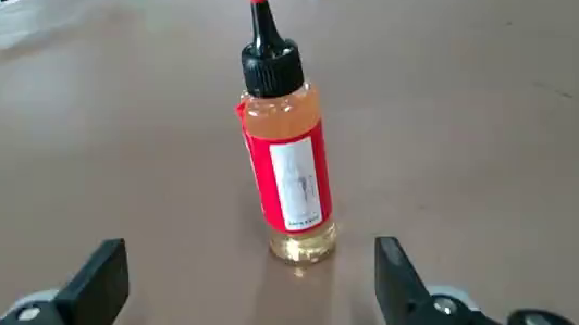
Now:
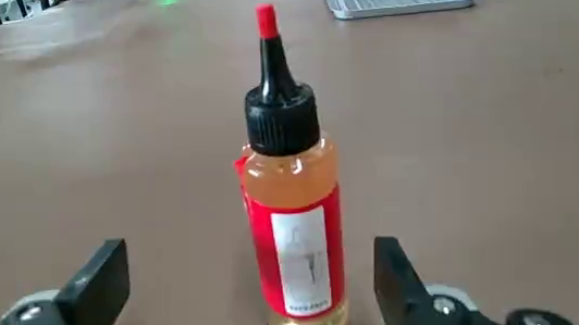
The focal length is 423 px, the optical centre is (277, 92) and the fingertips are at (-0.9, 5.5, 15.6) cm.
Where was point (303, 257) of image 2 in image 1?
[297, 180]
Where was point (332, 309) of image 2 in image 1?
[322, 223]
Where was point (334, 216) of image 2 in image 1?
[320, 145]
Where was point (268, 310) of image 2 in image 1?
[270, 231]
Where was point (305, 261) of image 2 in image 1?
[299, 183]
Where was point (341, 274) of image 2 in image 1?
[328, 194]
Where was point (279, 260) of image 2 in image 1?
[277, 184]
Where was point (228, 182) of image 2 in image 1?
[218, 142]
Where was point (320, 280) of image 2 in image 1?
[312, 200]
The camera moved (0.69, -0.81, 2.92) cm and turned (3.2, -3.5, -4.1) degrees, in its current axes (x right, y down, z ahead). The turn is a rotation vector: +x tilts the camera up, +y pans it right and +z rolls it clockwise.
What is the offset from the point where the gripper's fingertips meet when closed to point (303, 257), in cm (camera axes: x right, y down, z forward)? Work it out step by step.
In image 1: (297, 180)
Lens distortion: small
With the camera's turn undone = (297, 180) rotated by (-3.2, 3.5, 4.1) degrees = (316, 208)
Disparity in y = 208 − 257 = -49 px
Pixels from centre = 208 − 92 = 116 px
Depth = (focal length × move down − pixels from centre × move ahead) ÷ disparity = (423 × (-0.81) − 116 × 2.92) ÷ (-49) = (-342.63 − 338.72) ÷ (-49) = -681.35 ÷ (-49) = 13.9 cm
Right of the camera = (x − centre x) × depth ÷ focal length = (303 − 277) × 13.9 ÷ 423 = 0.9 cm
Down from the camera = (y − centre y) × depth ÷ focal length = (257 − 92) × 13.9 ÷ 423 = 5.4 cm
Offset = (right, down, depth) − fingertips = (0.9, 5.4, 13.9) − (-0.9, 5.5, 15.6) = (1.8, -0.1, -1.7) cm
Would the fingertips close on that exact spot? yes
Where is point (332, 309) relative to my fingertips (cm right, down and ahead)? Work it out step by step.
In image 1: (322, 223)
Lens distortion: small
With the camera's turn undone = (322, 223) rotated by (-3.2, 3.5, 4.1) degrees = (339, 254)
Disparity in y = 254 − 309 = -55 px
Pixels from centre = 254 − 92 = 162 px
Depth = (focal length × move down − pixels from centre × move ahead) ÷ disparity = (423 × (-0.81) − 162 × 2.92) ÷ (-55) = (-342.63 − 473.04) ÷ (-55) = -815.67 ÷ (-55) = 14.8 cm
Right of the camera = (x − centre x) × depth ÷ focal length = (332 − 277) × 14.8 ÷ 423 = 1.9 cm
Down from the camera = (y − centre y) × depth ÷ focal length = (309 − 92) × 14.8 ÷ 423 = 7.6 cm
Offset = (right, down, depth) − fingertips = (1.9, 7.6, 14.8) − (-0.9, 5.5, 15.6) = (2.8, 2.1, -0.8) cm
Would the fingertips close on that exact spot? no
